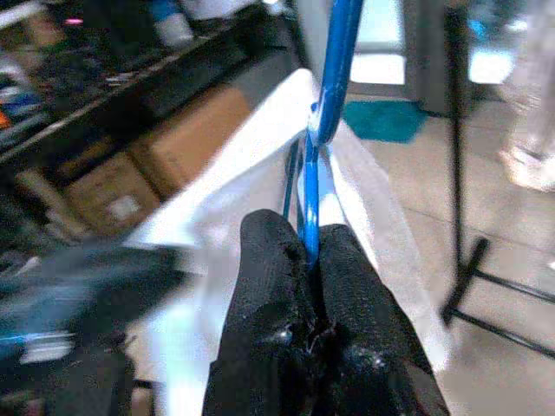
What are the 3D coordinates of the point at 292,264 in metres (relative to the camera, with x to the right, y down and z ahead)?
(0.003, 0.012, 0.069)

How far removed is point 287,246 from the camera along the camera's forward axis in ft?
0.24

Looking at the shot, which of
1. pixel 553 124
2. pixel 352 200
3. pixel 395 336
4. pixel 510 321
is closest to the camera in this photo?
pixel 395 336

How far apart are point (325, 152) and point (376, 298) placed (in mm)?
56

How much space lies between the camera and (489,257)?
95.3 centimetres

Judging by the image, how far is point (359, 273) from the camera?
0.225ft

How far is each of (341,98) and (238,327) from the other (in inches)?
2.12

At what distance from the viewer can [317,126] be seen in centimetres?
8.8

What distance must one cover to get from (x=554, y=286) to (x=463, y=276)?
0.703 feet

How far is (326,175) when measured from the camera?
10.6cm

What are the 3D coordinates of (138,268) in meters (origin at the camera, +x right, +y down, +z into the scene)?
(-0.055, 0.025, 0.136)

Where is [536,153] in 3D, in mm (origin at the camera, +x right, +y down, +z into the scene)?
(381, -76, 514)

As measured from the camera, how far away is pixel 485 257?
95.4cm

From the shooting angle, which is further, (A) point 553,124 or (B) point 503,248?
(B) point 503,248

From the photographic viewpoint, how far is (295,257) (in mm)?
71

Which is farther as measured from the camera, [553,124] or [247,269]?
[553,124]

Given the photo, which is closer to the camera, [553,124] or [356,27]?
[356,27]

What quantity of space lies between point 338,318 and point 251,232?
0.03 metres

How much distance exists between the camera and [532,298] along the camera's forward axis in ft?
2.79

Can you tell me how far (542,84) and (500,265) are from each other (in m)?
0.59

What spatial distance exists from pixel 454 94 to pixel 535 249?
1.968ft

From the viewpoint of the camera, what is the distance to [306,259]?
7.5 centimetres

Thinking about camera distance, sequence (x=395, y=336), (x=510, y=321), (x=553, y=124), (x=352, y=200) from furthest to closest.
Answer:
(x=510, y=321) > (x=553, y=124) > (x=352, y=200) > (x=395, y=336)
